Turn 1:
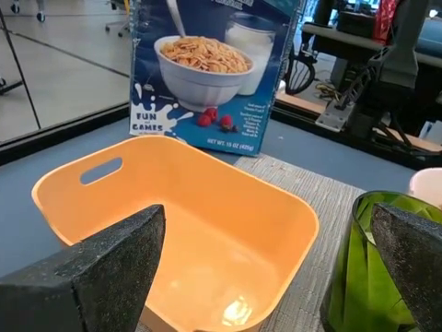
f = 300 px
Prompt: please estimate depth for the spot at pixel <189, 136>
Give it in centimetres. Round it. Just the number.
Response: 45

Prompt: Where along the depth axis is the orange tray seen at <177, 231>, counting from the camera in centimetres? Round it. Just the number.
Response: 31

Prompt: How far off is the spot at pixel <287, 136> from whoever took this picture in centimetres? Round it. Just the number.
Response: 54

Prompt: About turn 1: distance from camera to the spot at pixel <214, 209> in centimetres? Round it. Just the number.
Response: 31

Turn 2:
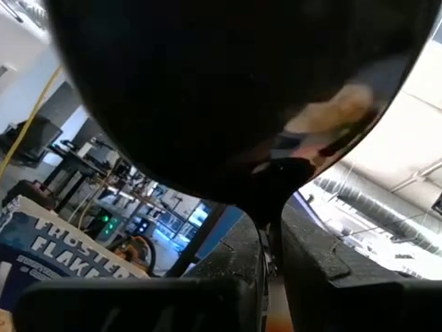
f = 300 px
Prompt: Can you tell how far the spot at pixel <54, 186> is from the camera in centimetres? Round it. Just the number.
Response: 396

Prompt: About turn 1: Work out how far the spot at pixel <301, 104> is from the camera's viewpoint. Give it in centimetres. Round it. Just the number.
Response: 65

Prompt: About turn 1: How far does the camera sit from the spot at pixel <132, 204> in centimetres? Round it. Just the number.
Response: 33

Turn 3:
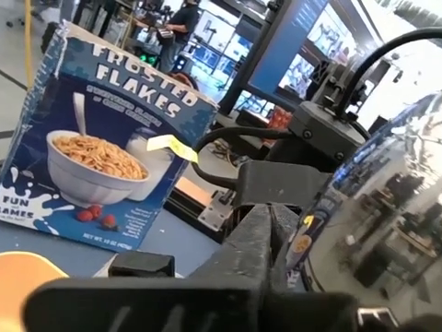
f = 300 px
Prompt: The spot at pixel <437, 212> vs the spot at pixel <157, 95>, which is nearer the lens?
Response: spot at pixel <437, 212>

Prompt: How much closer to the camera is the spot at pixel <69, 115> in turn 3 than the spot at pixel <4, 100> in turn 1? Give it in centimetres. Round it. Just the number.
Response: 191

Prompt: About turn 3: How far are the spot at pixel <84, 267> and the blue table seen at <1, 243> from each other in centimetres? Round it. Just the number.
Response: 10

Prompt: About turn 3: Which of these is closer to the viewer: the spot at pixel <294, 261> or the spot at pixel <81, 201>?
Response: spot at pixel <294, 261>

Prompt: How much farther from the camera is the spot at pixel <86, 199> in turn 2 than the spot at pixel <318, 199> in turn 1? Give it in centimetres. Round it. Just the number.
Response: 379

